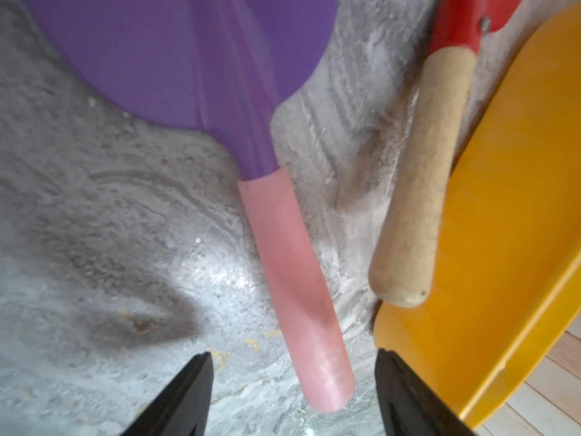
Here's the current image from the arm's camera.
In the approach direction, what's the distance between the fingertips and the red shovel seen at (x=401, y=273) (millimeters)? 6
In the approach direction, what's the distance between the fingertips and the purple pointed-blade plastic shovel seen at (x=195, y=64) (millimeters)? 9
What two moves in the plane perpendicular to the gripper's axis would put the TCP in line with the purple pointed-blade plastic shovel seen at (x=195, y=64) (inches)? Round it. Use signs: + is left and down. (+1, -4)
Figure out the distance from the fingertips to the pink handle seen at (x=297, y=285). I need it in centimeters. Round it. 3
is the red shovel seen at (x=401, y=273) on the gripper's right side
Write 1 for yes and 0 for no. 1
